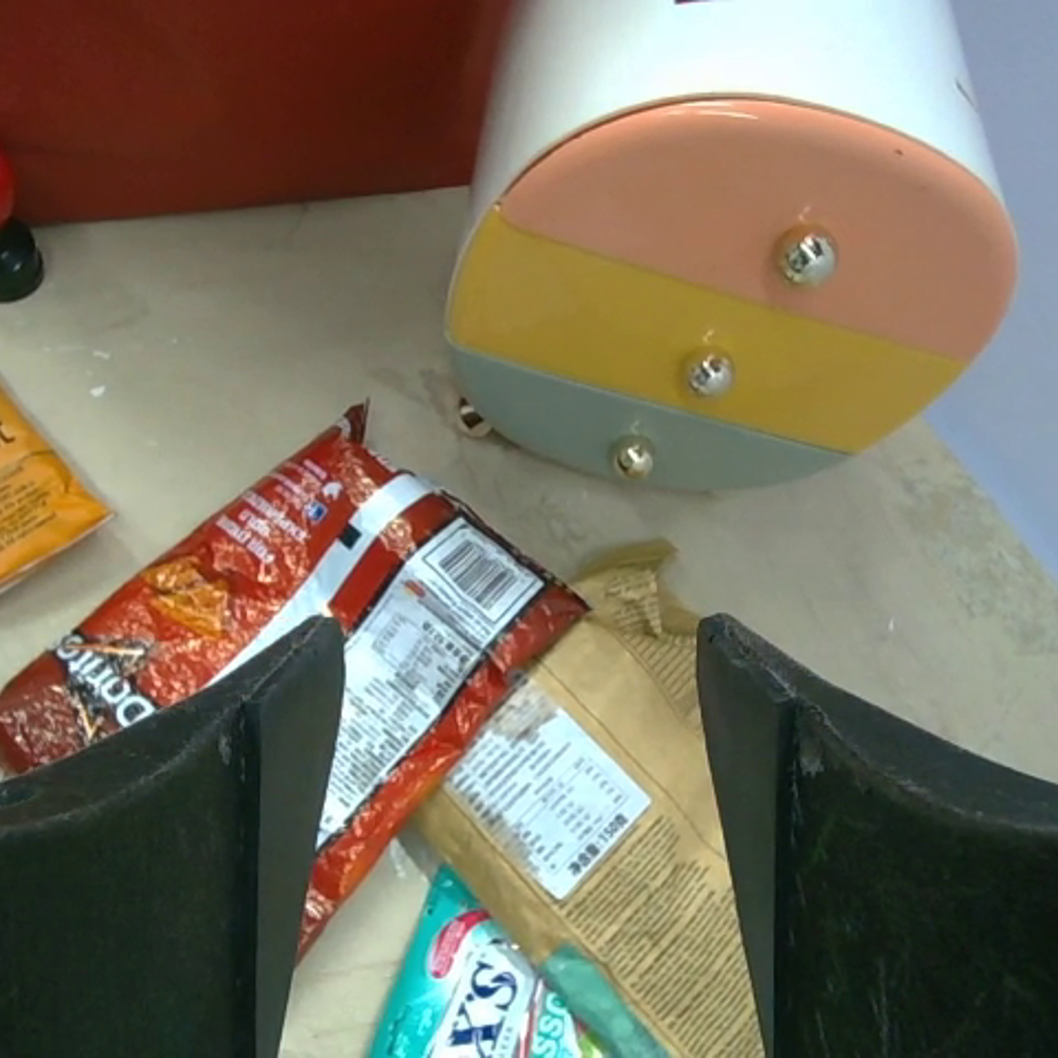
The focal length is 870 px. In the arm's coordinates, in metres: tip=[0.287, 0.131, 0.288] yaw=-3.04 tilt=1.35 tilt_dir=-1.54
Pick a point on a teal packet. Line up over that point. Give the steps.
Teal packet: pixel (470, 997)
Going straight down, the gripper lands at: (352, 819)
Offset right in the picture ~ 0.057 m
Offset up in the picture ~ -0.068 m
Picture right, in the arm's axes = (cos(yaw), sin(yaw)) = (cos(-3.04), sin(-3.04)) = (-0.995, -0.101)
Picture up, in the arm's axes = (-sin(yaw), cos(yaw)) = (0.101, -0.995)
Move = offset right * picture right + offset up * picture up = 0.057 * (-0.995, -0.101) + (-0.068) * (0.101, -0.995) = (-0.064, 0.062) m
New position = tip + move = (0.287, 0.131) + (-0.064, 0.062) = (0.223, 0.193) m
Length of the move = sqrt((-0.064)**2 + 0.062**2) = 0.089 m
Lined up before the move (within 0.02 m)? 0.089 >= 0.02, so no
